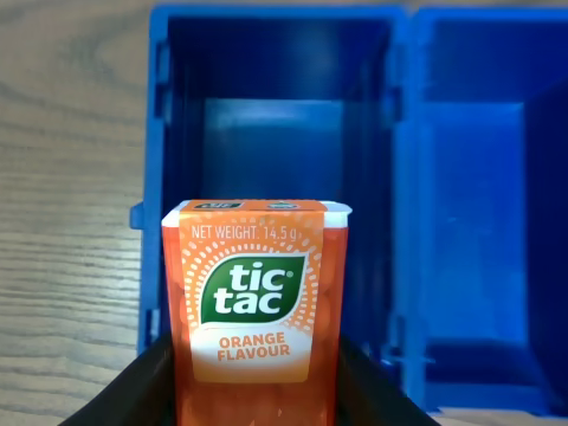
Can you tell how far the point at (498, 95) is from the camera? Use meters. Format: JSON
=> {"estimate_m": 0.219}
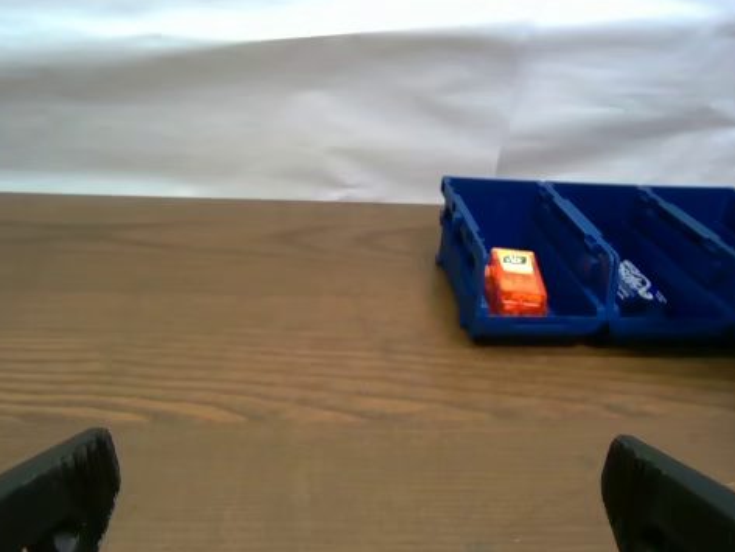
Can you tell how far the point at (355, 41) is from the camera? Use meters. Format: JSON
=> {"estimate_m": 0.522}
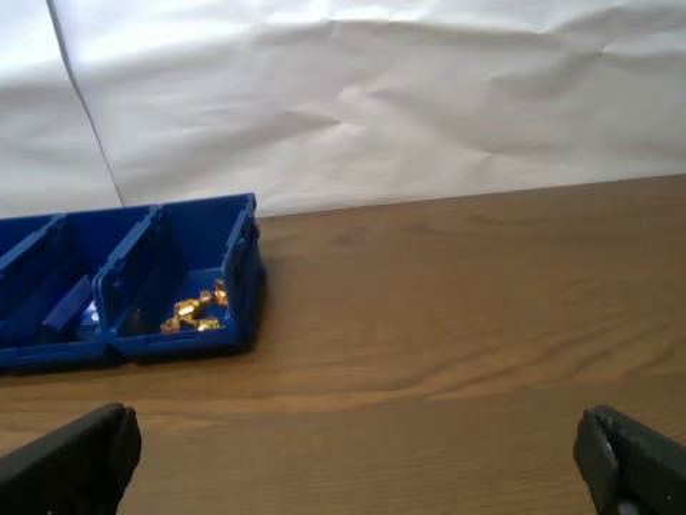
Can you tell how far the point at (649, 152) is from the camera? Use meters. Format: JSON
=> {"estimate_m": 0.599}
